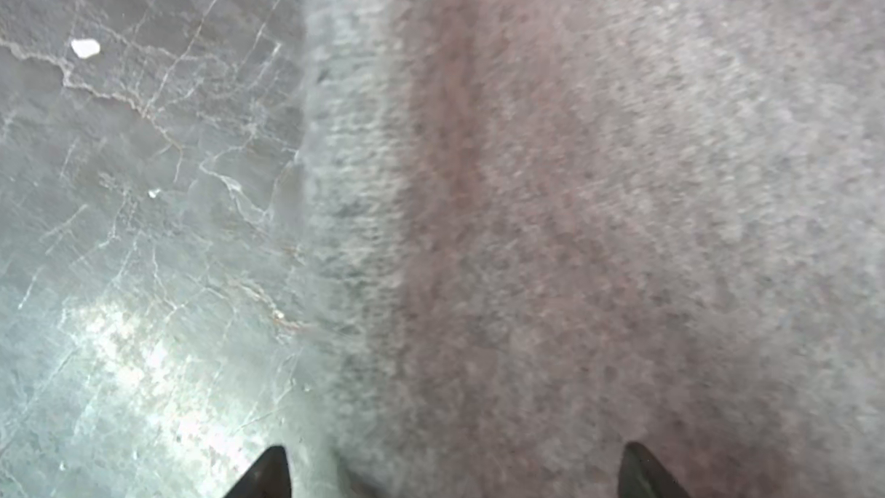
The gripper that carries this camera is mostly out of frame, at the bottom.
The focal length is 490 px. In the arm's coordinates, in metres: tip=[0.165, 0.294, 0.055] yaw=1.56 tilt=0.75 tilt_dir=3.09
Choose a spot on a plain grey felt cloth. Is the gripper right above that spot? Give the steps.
Plain grey felt cloth: pixel (730, 149)
Where the gripper would land: (444, 445)
Error right in the picture ≈ 0.077 m
Error up in the picture ≈ 0.074 m
Picture right, in the arm's axes = (cos(yaw), sin(yaw)) = (cos(1.56), sin(1.56)) = (0.011, 1.000)
Picture up, in the arm's axes = (-sin(yaw), cos(yaw)) = (-1.000, 0.011)
Move = error right × picture right + error up × picture up = 0.077 × (0.011, 1.000) + 0.074 × (-1.000, 0.011) = (-0.073, 0.078) m
Goal = tip + move = (0.165, 0.294) + (-0.073, 0.078) = (0.092, 0.372) m
Length of the move = √((-0.073)² + 0.078²) = 0.107 m
Lined up (within 0.02 m)? 0.107 ≥ 0.02, so no
